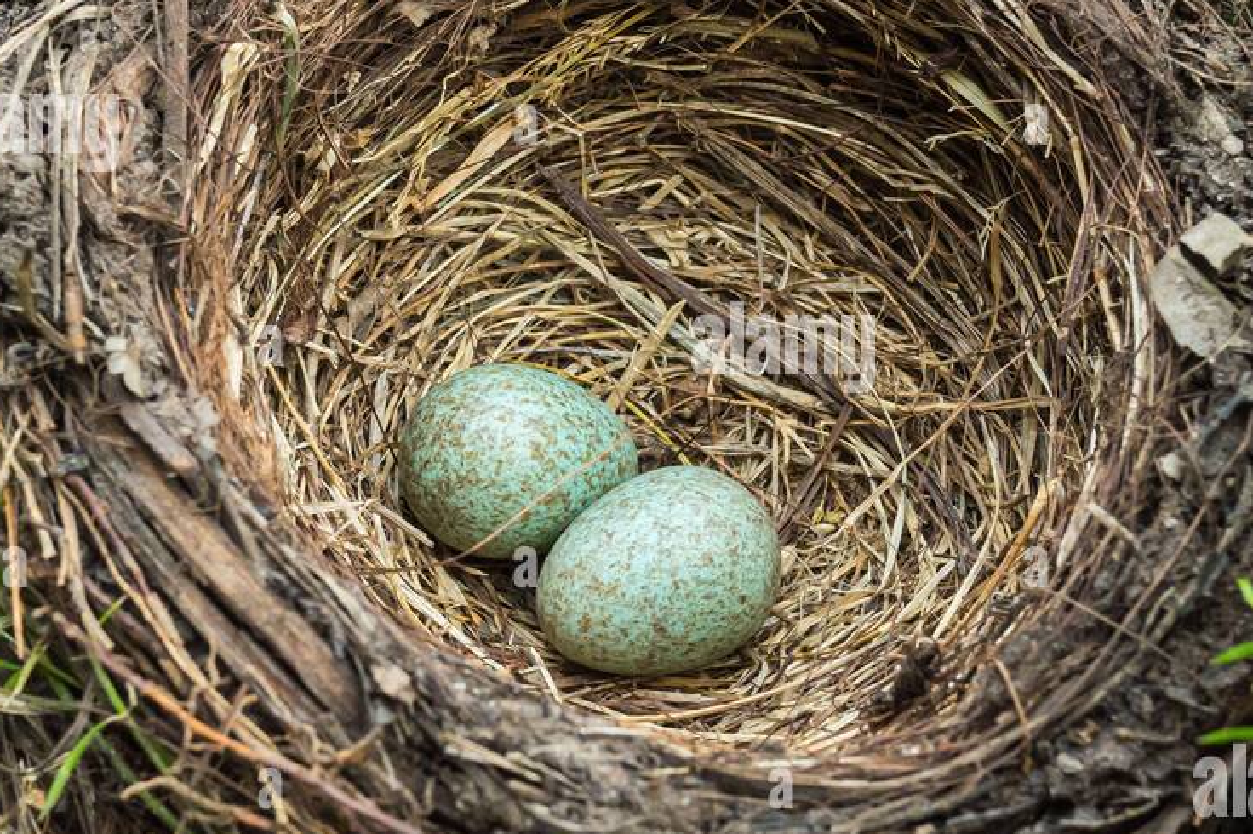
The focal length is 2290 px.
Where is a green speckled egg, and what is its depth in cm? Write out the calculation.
Location: (659, 574)
Edges: (545, 632), (773, 521)
Span in the image = sqrt((773 - 545)^2 + (632 - 521)^2) = 254 px
Actual span: about 2.9 cm
Depth = focal length * actual span / span in the image = 2290 * 2.9 / 254 = 26.1 cm
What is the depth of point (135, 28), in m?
0.234
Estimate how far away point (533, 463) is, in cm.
27.0
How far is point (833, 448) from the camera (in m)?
0.289
